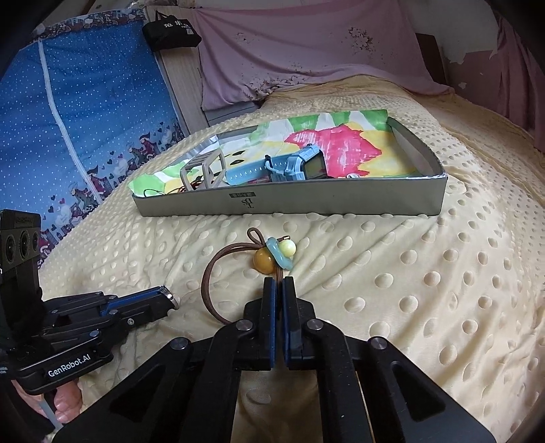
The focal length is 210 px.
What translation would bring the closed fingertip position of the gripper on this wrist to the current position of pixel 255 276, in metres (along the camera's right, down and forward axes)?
(-0.012, -0.007, 0.001)

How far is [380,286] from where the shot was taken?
0.101 m

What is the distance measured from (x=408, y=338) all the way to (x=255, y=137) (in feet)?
1.278

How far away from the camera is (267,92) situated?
1.177 meters

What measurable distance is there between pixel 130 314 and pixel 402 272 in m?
0.174

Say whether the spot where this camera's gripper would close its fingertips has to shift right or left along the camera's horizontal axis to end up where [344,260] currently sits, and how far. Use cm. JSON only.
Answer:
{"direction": "right", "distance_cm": 4.1}

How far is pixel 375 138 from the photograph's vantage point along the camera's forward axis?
0.272m

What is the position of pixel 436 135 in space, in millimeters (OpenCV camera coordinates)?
(270, -156, 243)

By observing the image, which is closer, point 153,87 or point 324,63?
point 153,87

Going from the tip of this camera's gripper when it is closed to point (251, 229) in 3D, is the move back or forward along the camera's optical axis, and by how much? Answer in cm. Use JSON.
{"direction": "forward", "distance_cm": 2.7}

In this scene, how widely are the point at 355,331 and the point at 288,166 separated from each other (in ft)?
0.413

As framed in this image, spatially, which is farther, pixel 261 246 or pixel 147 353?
pixel 261 246

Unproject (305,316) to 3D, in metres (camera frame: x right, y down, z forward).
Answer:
(0.014, 0.039, 0.087)

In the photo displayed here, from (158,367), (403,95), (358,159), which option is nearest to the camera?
(158,367)

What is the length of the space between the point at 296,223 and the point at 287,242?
0.029m

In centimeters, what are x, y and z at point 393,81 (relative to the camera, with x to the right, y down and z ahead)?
(69.3, -85.7, 83.6)

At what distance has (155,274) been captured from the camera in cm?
16.6

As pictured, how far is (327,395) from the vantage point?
44mm

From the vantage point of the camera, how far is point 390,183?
124 mm

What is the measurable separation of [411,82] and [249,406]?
5.146 feet

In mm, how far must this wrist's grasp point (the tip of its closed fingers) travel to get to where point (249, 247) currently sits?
35

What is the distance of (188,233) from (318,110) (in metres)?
0.593

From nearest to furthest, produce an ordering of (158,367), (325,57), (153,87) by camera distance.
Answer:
(158,367) < (153,87) < (325,57)

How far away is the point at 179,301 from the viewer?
13.4 cm

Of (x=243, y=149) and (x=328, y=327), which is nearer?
(x=328, y=327)

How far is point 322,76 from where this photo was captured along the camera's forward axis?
3.387 feet

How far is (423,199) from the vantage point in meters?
0.123
